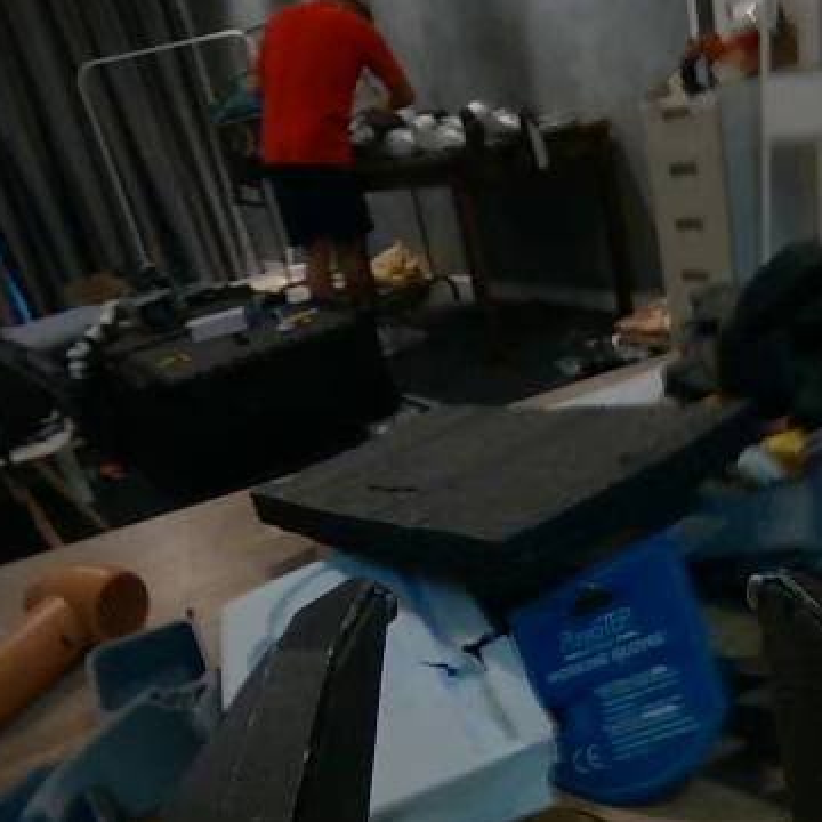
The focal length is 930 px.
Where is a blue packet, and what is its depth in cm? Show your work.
Pixel: (622, 674)
Endpoints: (591, 567), (659, 797)
Apparent span = sqrt((659 - 591)**2 + (797 - 567)**2) = 240 px
True span ~ 8.7 cm
Depth = focal length * true span / apparent span = 930 * 8.7 / 240 = 33.7 cm
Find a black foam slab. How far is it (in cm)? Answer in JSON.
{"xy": [503, 482], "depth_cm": 43.7}
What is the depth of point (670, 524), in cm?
41.9
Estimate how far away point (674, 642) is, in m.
0.333
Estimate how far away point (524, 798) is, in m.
0.310
